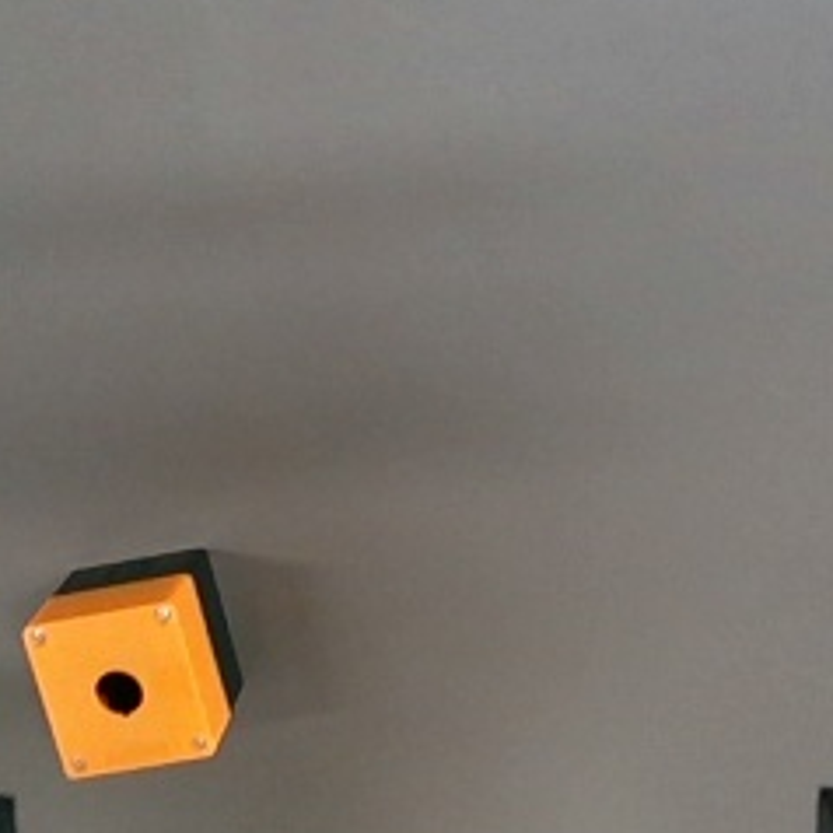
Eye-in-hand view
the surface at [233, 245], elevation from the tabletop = 0 millimeters
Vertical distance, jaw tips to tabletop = 462 millimeters
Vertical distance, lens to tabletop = 607 millimeters
